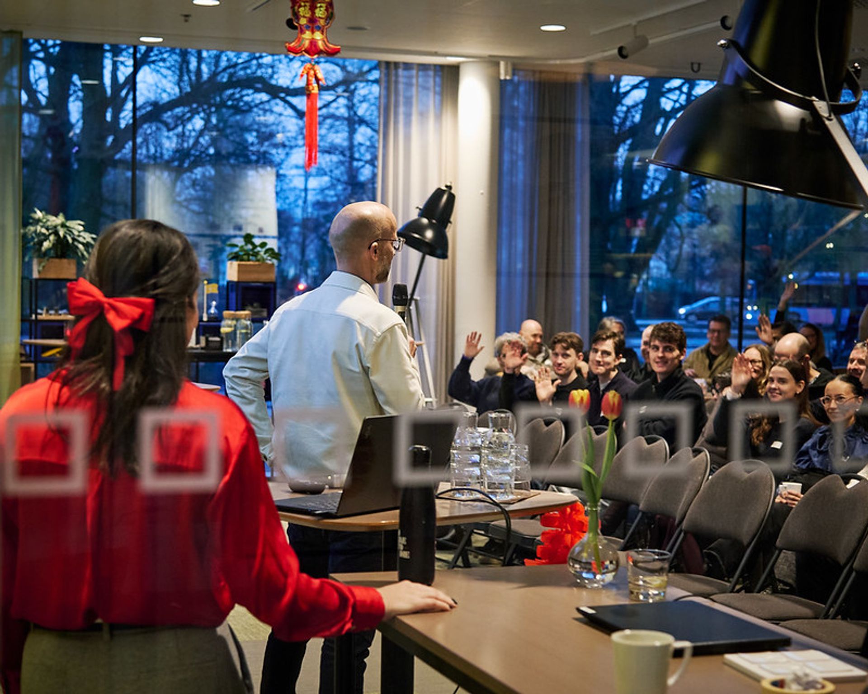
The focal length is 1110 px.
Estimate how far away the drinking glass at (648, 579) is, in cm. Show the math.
Edges: (648, 549), (648, 602)
True size ≈ 10.2 cm
Size in pixels = 602 − 549 = 53 px
Distance from the camera = focal length × true size ÷ size in pixels = 1110 × 10.2 ÷ 53 = 213.6 cm
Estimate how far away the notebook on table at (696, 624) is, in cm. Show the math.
Edges: (593, 606), (773, 650)
True size ≈ 31.4 cm
Size in pixels = √((773 − 593)² + (650 − 606)²) = 185 px
Distance from the camera = focal length × true size ÷ size in pixels = 1110 × 31.4 ÷ 185 = 188.4 cm
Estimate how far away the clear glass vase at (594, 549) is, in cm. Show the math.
Edges: (598, 507), (572, 574)
True size ≈ 14.5 cm
Size in pixels = √((598 − 572)² + (574 − 507)²) = 72 px
Distance from the camera = focal length × true size ÷ size in pixels = 1110 × 14.5 ÷ 72 = 223.5 cm
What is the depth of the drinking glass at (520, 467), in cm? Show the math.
Edges: (520, 443), (522, 490)
True size ≈ 15.0 cm
Size in pixels = √((522 − 520)² + (490 − 443)²) = 47 px
Distance from the camera = focal length × true size ÷ size in pixels = 1110 × 15.0 ÷ 47 = 354.3 cm
